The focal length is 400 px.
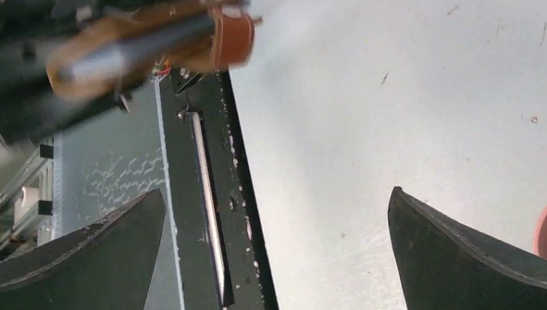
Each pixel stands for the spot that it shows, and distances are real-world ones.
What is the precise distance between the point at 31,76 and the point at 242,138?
0.228 metres

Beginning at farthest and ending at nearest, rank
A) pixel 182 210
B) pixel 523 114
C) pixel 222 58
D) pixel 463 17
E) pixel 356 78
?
pixel 182 210, pixel 356 78, pixel 463 17, pixel 523 114, pixel 222 58

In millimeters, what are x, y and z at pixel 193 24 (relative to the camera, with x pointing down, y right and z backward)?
(-60, -37, -185)

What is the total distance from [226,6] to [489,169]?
198mm

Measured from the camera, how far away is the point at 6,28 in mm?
324

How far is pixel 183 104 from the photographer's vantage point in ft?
1.703

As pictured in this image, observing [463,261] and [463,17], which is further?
[463,17]

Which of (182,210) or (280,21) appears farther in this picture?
(182,210)

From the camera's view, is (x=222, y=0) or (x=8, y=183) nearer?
(x=222, y=0)

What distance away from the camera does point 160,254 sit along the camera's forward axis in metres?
0.495

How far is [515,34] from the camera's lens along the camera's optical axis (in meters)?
0.265

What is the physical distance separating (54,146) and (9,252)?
258 millimetres

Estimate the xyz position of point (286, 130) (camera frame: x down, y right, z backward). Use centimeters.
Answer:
(-2.5, 1.3, -39.4)

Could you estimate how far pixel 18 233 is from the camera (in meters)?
0.820

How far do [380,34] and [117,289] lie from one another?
0.990 ft

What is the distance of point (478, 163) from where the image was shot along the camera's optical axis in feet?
0.877

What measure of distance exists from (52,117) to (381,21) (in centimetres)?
26.5

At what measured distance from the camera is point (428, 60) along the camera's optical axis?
30.4cm

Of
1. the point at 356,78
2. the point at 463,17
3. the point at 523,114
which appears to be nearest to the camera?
the point at 523,114

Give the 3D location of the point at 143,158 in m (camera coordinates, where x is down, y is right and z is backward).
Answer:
(0.005, -0.182, -0.562)

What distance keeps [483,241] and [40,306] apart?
9.5 cm

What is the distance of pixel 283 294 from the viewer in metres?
0.361

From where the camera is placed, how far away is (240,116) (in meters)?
0.446
